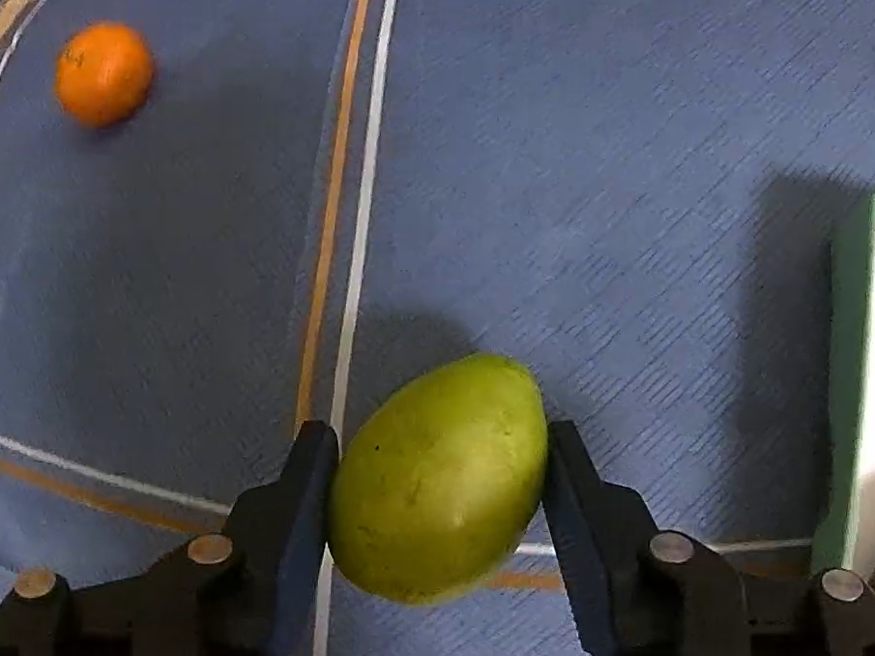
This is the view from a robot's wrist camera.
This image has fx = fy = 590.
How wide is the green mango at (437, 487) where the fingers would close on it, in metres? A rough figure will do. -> 0.04m or so.
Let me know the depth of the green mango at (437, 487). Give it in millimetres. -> 94mm from the camera.
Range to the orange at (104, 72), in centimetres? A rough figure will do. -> I'd estimate 17cm.
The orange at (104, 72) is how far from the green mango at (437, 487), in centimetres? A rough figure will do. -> That's roughly 18cm.
